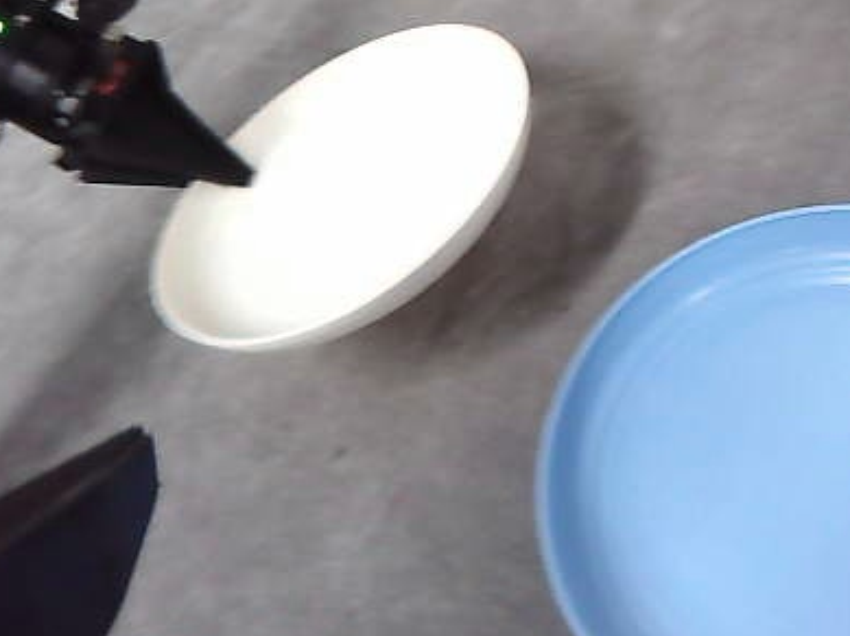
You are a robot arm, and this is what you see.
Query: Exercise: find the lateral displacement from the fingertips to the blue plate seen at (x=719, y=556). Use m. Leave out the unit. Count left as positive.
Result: -0.070
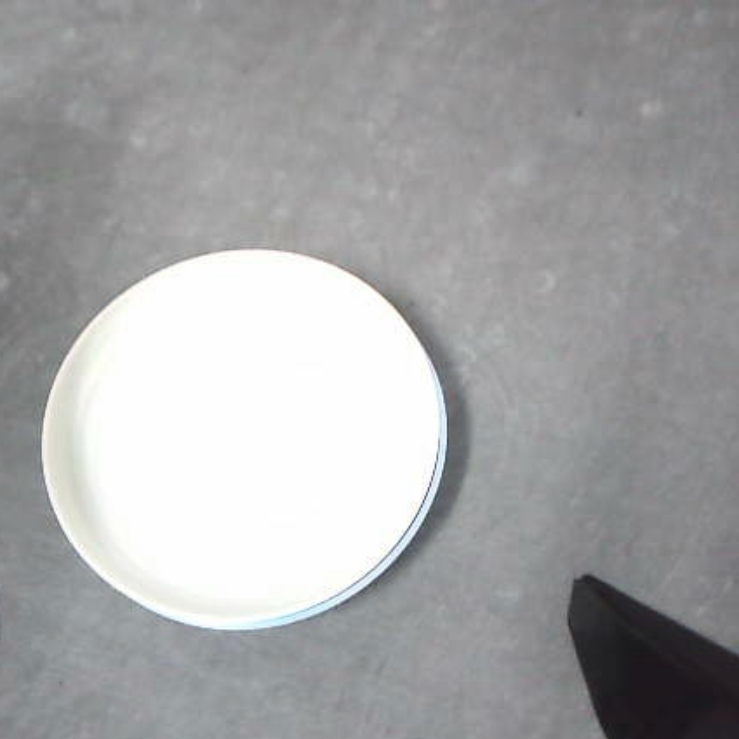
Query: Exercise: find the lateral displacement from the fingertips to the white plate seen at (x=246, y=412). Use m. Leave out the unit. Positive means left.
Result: 0.020
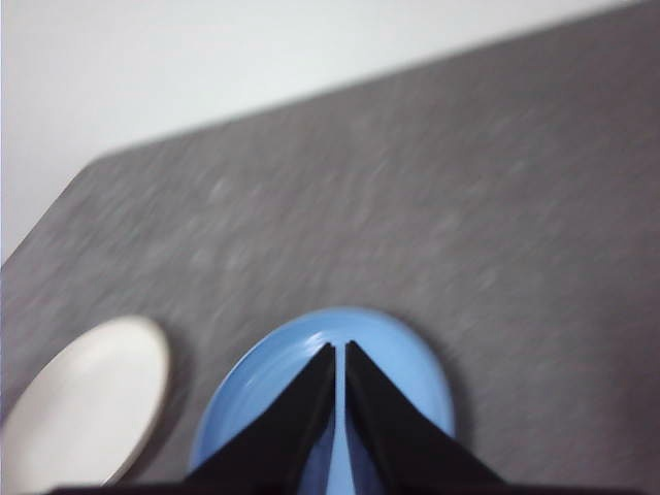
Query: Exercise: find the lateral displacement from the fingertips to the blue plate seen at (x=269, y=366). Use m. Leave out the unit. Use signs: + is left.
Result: 0.059
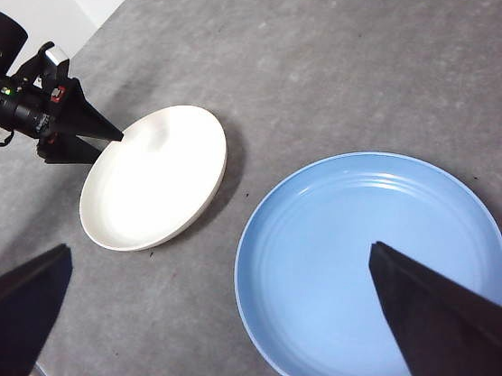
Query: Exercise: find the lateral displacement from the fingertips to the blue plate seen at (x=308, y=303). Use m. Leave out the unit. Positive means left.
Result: -0.070
